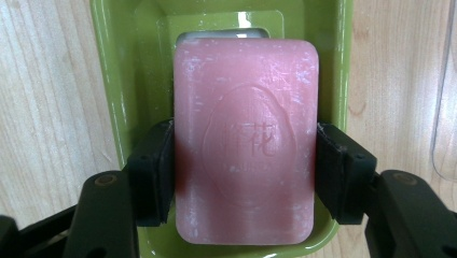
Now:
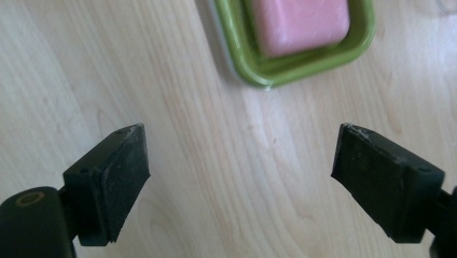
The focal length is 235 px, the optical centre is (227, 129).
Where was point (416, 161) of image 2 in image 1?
on the gripper
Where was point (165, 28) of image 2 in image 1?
[72, 140]
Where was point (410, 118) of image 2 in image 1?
out of view
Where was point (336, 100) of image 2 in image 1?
out of view
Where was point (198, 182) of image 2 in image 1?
out of view
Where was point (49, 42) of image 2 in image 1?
out of view
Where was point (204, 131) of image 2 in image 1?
out of view
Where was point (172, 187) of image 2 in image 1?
out of view
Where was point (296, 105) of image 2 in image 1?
out of view
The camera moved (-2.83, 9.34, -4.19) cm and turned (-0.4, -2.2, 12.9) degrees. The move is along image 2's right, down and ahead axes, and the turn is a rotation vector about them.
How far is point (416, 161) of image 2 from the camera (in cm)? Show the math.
Same point in image 1: it moves with the camera, so can't triangulate
Depth ≈ 6.4 cm
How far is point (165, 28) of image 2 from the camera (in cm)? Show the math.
Same point in image 1: (72, 140)
Lens distortion: small
Without the rotation = (72, 140) rotated by (0.4, 2.2, -12.9) degrees = (91, 171)
Parallax in y = 171 − 28 = 143 px
Pixels from centre = 171 − 129 = 42 px
Depth = (focal length × move down − pixels from centre × move ahead) / parallax = (235 × 9.34 − 42 × (-4.19)) / 143 = (2194.9 − (-175.98)) / 143 = 2370.88 / 143 = 16.6 cm
